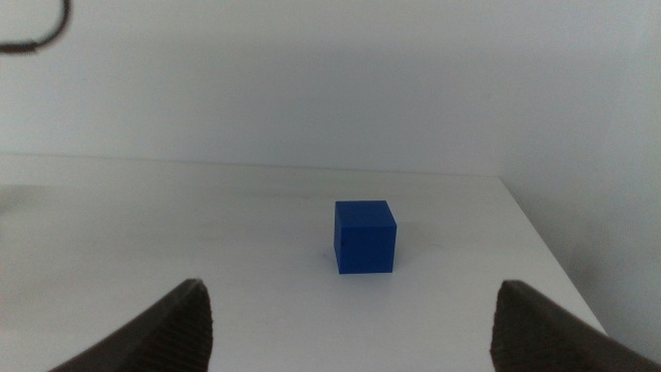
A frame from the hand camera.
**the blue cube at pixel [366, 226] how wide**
54 millimetres.

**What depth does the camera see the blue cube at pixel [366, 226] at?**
409 millimetres.

